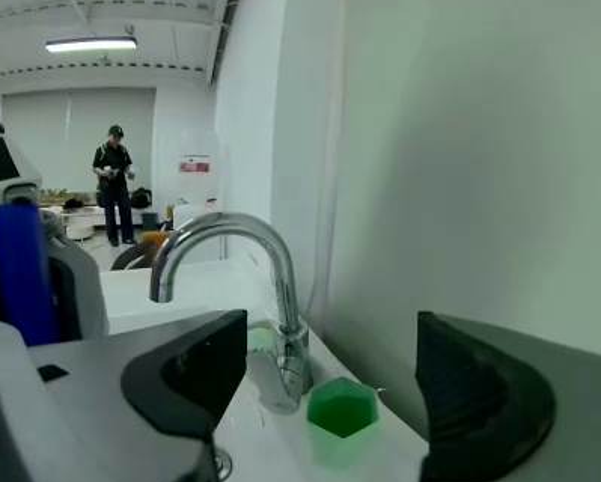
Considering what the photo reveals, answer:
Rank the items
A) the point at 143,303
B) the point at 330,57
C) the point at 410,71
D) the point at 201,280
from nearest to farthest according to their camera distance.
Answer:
the point at 410,71 → the point at 330,57 → the point at 143,303 → the point at 201,280

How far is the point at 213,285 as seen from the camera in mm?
610

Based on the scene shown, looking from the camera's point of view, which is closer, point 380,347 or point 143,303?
point 380,347

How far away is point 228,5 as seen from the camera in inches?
56.57

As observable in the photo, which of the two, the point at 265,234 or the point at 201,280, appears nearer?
the point at 265,234

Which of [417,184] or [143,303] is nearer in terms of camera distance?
[417,184]

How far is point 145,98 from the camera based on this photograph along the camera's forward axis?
314.0 centimetres

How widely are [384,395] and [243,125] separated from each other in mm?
929

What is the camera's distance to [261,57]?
53.6 cm

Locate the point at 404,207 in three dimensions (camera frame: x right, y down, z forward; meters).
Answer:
(0.175, -0.054, 0.355)

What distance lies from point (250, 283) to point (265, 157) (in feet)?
1.053

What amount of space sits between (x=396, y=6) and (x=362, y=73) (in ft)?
0.515

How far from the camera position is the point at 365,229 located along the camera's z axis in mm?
457

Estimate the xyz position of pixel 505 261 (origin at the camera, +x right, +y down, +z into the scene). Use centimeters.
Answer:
(24.6, 3.5, 21.7)

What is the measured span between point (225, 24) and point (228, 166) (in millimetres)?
1970

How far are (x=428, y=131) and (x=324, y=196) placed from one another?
0.949ft

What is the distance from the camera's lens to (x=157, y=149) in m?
3.475

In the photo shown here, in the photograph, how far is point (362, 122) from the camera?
420 millimetres

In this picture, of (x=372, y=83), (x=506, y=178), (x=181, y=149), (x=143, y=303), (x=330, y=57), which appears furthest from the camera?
(x=181, y=149)

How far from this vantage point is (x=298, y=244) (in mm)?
551

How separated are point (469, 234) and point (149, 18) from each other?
10.472 ft

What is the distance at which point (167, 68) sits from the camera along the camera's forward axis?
10.022ft

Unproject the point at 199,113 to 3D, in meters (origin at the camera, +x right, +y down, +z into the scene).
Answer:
(-1.854, -2.181, 3.503)
